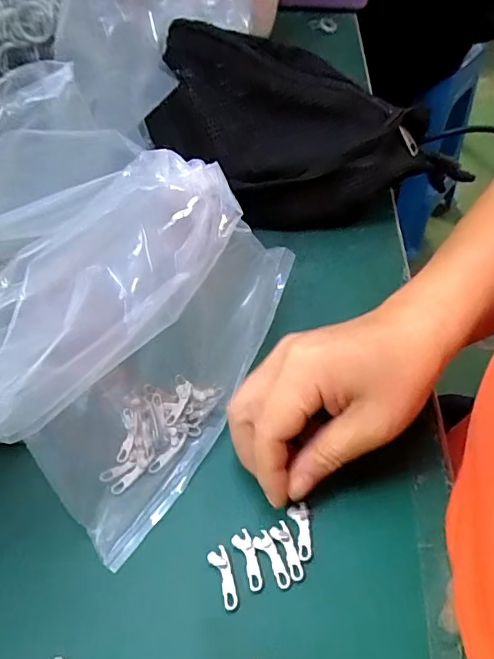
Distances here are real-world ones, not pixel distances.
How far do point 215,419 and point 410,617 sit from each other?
0.464ft

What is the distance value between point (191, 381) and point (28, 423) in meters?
0.11

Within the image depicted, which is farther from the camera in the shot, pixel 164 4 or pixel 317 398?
pixel 164 4

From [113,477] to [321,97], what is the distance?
32.2 centimetres

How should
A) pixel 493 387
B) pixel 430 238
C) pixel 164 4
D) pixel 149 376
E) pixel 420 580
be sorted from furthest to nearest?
1. pixel 430 238
2. pixel 164 4
3. pixel 149 376
4. pixel 420 580
5. pixel 493 387

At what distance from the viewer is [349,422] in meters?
0.24

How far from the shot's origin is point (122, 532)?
267 mm

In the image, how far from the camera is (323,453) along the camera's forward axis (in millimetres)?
252

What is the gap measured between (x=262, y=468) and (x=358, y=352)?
2.92 inches

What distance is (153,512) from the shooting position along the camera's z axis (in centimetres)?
27.3

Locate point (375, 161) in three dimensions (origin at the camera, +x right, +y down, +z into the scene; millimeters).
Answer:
(99, -130, 393)

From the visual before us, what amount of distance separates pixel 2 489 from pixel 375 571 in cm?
20.3

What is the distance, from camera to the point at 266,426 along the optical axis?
0.796ft

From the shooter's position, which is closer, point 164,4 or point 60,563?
point 60,563

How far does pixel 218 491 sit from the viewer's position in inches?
10.90

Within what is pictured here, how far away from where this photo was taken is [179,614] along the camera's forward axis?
24.1 centimetres

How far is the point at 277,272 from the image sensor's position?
1.104ft

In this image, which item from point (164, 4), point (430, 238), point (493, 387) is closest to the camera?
point (493, 387)

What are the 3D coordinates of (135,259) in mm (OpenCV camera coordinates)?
(-54, -34, 245)

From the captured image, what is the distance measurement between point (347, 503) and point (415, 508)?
3.5cm

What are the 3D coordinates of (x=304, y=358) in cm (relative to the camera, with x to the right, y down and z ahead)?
(2.7, 1.3, 23.7)

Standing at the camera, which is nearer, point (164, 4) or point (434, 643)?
point (434, 643)

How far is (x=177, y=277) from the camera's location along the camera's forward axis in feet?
0.83
